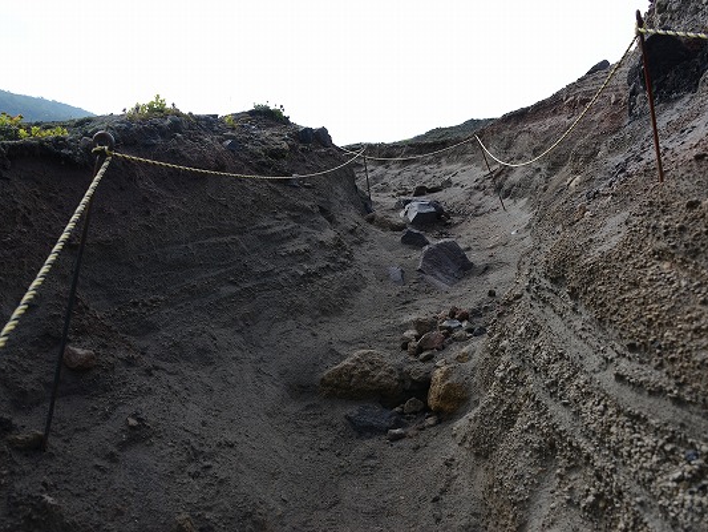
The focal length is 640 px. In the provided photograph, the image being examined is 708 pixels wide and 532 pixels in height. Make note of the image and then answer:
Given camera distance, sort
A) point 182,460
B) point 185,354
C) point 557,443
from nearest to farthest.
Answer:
point 557,443
point 182,460
point 185,354

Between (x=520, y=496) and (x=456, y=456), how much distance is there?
807 millimetres

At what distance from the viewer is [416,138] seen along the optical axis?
20.6 metres

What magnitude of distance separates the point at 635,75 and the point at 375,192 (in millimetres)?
8452

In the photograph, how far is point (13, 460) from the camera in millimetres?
3310

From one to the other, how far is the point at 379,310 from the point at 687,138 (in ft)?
11.1

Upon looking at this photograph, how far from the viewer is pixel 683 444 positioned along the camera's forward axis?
95.3 inches

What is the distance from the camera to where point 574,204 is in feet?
15.1

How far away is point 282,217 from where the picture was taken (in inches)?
284

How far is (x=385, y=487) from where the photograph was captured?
400cm

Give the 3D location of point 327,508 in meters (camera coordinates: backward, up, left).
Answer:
(-3.85, -1.47, 0.16)

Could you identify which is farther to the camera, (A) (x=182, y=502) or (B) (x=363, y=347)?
(B) (x=363, y=347)

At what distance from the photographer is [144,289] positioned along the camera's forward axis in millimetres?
5095

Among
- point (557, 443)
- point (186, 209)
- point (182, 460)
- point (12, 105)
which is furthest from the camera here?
point (12, 105)

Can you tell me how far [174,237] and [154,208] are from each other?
0.31 meters

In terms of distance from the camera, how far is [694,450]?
237 cm

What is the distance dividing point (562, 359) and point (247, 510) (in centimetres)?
196

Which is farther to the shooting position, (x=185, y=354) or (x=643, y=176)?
(x=185, y=354)

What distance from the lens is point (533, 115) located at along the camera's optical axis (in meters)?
13.1

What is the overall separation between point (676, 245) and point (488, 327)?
6.45 feet

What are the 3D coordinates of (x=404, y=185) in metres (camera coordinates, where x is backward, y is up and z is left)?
(-14.69, 1.86, -1.17)

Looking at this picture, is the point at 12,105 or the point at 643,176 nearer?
the point at 643,176

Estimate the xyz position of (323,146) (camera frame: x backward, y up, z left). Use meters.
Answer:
(-10.09, 1.89, 0.48)
